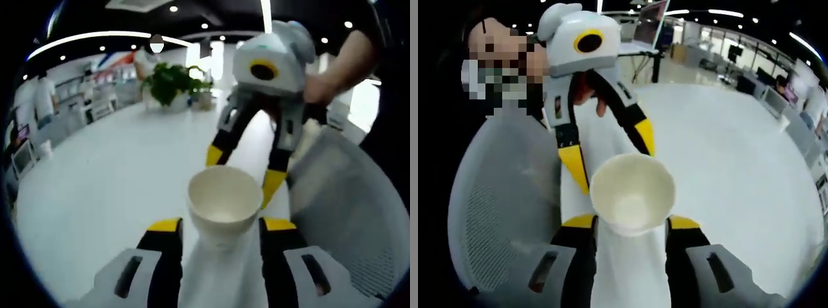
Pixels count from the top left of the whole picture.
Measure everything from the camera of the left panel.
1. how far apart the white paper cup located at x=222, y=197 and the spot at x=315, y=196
21.7 cm
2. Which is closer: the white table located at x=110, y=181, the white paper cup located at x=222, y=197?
the white paper cup
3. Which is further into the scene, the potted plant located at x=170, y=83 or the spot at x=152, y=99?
the spot at x=152, y=99
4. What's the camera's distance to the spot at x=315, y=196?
21.2 cm
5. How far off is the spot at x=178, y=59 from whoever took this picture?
449.7 cm
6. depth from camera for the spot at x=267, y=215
21.5 cm
